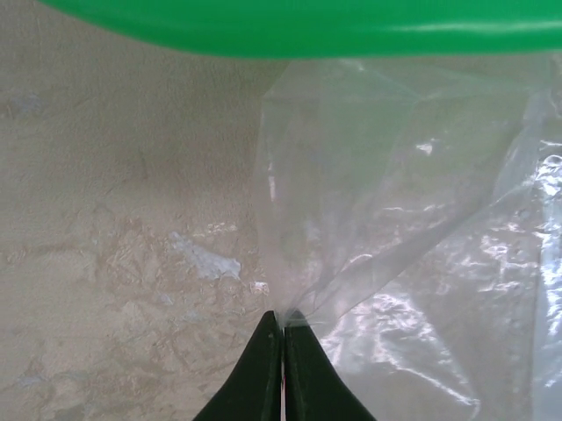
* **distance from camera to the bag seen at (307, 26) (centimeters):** 12.1
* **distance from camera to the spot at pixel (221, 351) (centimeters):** 17.0
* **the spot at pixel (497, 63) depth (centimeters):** 12.7
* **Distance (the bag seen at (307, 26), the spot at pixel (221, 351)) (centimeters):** 15.0
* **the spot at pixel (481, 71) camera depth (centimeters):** 12.8
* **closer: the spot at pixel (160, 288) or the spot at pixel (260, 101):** spot at pixel (260, 101)
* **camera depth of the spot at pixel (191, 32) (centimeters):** 12.8
